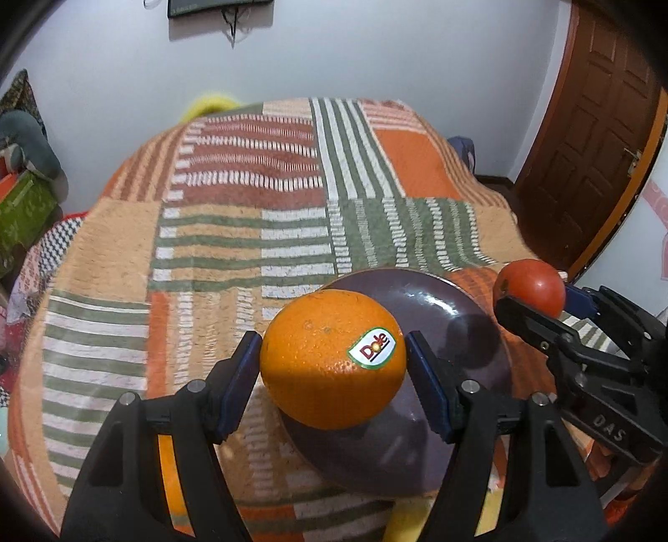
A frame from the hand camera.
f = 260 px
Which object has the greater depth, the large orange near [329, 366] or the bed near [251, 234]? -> The bed.
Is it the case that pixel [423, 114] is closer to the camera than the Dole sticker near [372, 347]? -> No.
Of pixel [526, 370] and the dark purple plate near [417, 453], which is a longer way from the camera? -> Pixel [526, 370].
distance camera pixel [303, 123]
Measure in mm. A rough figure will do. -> About 370 millimetres.
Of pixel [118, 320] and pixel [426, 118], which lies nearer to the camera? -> Pixel [118, 320].
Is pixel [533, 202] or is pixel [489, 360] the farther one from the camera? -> Pixel [533, 202].
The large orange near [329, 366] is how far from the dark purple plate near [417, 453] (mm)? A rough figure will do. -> About 131 millimetres.
